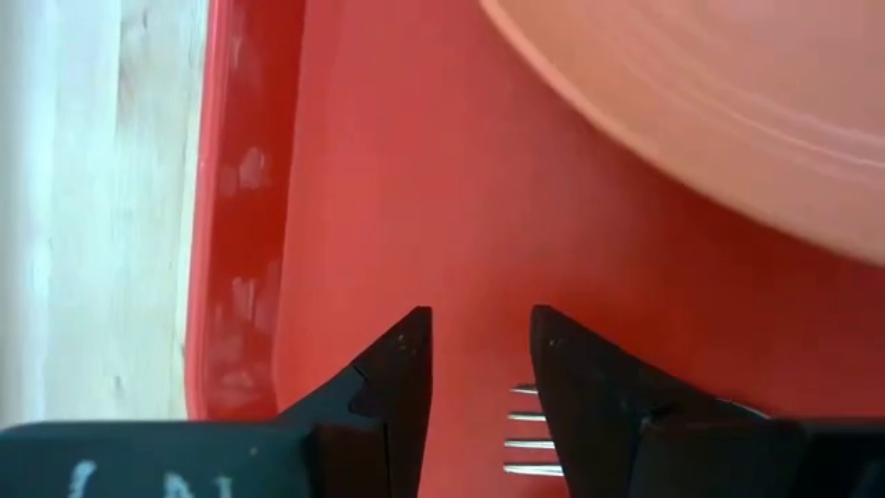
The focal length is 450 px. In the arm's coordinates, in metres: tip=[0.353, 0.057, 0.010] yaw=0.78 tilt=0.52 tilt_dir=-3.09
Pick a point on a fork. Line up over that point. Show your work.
Fork: pixel (530, 443)
Where the gripper would land: (513, 316)
Error right in the image ≈ 0.004 m
Error up in the image ≈ -0.038 m
Image right, in the arm's axes = (cos(yaw), sin(yaw)) = (cos(0.78), sin(0.78)) = (0.711, 0.703)
Image up, in the arm's axes = (-sin(yaw), cos(yaw)) = (-0.703, 0.711)
Move = error right × image right + error up × image up = 0.004 × (0.711, 0.703) + (-0.038) × (-0.703, 0.711) = (0.030, -0.024) m
Goal = tip + move = (0.353, 0.057) + (0.030, -0.024) = (0.383, 0.033) m
Length of the move = √(0.030² + (-0.024)²) = 0.038 m
Already lined up (within 0.02 m)? 0.038 ≥ 0.02, so no
